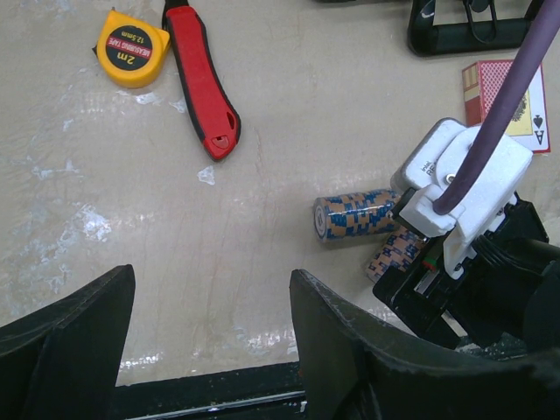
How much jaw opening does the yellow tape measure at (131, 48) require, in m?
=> 0.058
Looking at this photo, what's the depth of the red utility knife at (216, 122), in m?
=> 0.328
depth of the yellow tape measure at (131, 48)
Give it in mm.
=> 324
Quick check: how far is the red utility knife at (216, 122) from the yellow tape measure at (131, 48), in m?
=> 0.096
